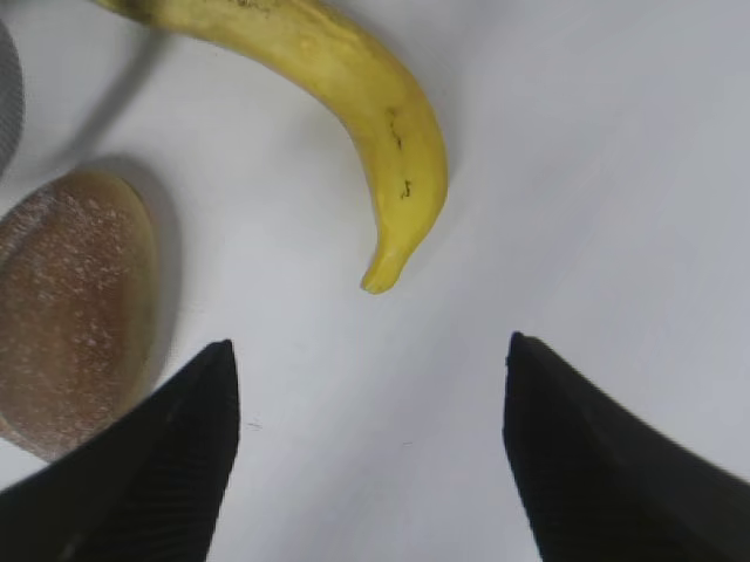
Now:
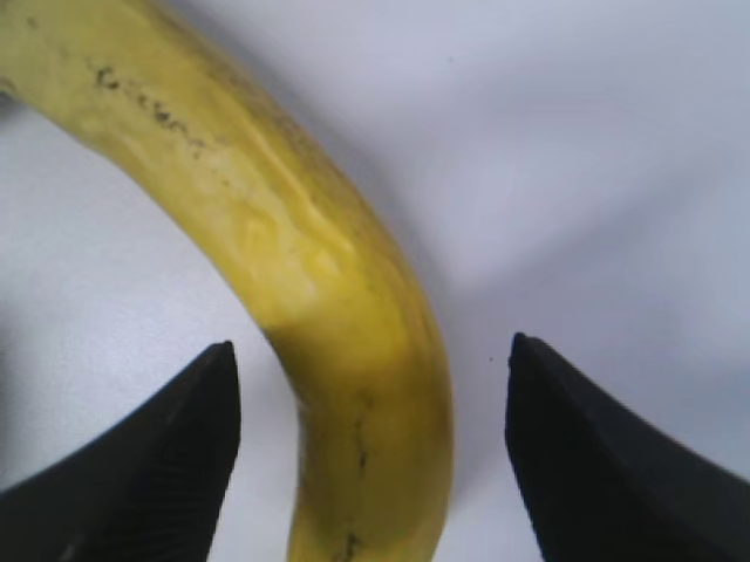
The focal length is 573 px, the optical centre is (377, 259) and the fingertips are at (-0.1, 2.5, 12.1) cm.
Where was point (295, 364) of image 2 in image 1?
[348, 110]
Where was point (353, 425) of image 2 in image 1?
[389, 126]
